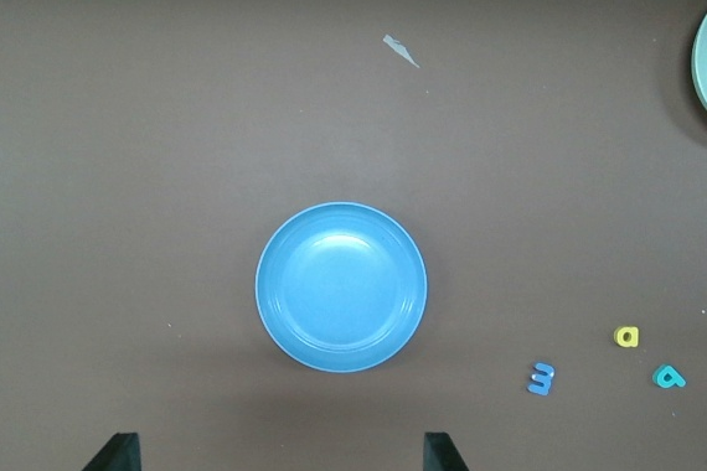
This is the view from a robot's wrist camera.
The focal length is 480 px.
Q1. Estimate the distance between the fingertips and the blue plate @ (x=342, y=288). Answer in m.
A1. Approx. 0.410 metres.

